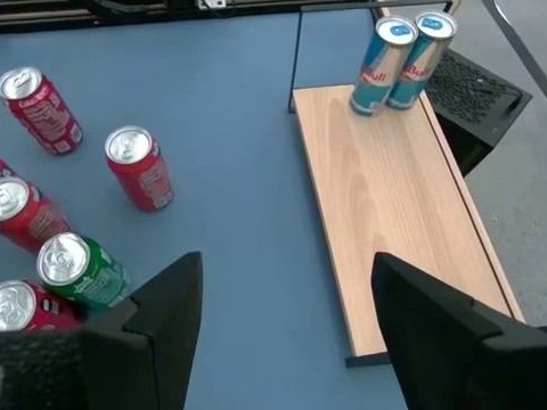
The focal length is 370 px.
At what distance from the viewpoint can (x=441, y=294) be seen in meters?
0.080

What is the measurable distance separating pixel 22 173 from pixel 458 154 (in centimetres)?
103.2

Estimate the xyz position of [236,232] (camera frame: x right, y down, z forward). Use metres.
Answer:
(-0.052, 0.039, 0.512)

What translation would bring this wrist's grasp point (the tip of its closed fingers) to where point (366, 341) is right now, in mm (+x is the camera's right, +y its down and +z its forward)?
(99, 136, 313)

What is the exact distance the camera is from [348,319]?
17.07 inches

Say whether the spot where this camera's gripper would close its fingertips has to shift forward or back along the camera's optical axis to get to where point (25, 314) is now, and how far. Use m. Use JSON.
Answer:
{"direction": "forward", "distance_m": 0.215}

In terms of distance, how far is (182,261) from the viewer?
9.4 cm

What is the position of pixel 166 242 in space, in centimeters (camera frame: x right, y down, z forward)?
(-14.6, 5.1, 49.8)

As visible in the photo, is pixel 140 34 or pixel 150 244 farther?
pixel 140 34

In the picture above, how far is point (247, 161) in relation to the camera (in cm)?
56.6

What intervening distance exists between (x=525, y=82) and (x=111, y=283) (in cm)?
217.7

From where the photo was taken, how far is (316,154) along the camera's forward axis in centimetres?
52.9

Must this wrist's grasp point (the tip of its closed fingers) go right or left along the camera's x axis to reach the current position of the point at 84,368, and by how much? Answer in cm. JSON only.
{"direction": "left", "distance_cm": 2.7}

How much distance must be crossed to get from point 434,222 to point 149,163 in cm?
37.0

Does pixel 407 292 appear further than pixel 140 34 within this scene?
No

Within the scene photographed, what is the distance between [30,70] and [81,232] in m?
0.221

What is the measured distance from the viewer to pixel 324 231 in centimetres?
52.1

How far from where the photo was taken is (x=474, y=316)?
7.1cm

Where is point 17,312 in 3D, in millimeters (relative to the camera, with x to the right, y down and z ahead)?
(-235, 99, 325)

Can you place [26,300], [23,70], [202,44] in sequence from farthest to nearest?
[202,44] → [23,70] → [26,300]

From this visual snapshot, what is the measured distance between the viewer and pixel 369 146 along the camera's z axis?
1.777ft

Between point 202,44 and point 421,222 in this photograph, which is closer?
point 421,222

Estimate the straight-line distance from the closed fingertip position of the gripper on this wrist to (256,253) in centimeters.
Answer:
39.4

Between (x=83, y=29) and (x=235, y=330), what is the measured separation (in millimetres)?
622

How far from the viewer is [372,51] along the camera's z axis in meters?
0.479

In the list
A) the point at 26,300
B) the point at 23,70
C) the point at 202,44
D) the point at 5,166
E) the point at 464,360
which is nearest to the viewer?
the point at 464,360

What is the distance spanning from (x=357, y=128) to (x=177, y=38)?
38.5cm
